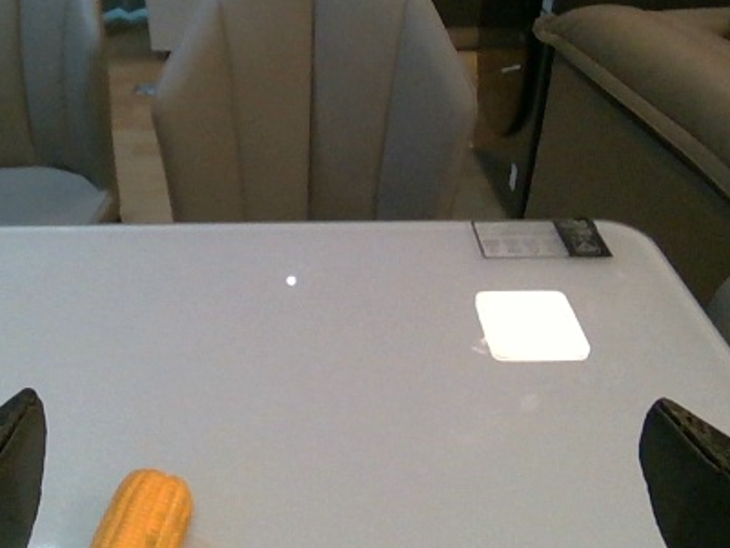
Find the depth of the spot at pixel (456, 135).
A: 51.4 inches
B: 36.7 inches
C: 72.0 inches
B
Is the camera closer to the spot at pixel (698, 392) than to the spot at pixel (294, 88)?
A: Yes
B: No
A
Now determine: the spot at pixel (630, 274) or the spot at pixel (22, 461), which is farther from the camera?
A: the spot at pixel (22, 461)
B: the spot at pixel (630, 274)
B
How much distance separates the camera from the spot at pixel (153, 417)?
A: 33.3 inches
B: 22.4 inches
C: 49.6 inches
B
